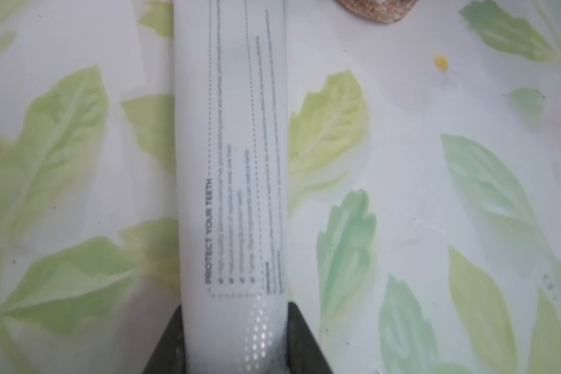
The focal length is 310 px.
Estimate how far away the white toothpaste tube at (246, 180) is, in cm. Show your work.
Actual span: about 3.5 cm
Edges: (176, 182), (286, 180)
Apparent span = sqrt((286 - 176)^2 + (182 - 180)^2) = 110 px
Distance from the camera = focal length * actual span / apparent span = 310 * 3.5 / 110 = 9.9 cm
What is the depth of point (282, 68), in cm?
11.6
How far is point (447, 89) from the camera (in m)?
0.138
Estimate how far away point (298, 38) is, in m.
0.128
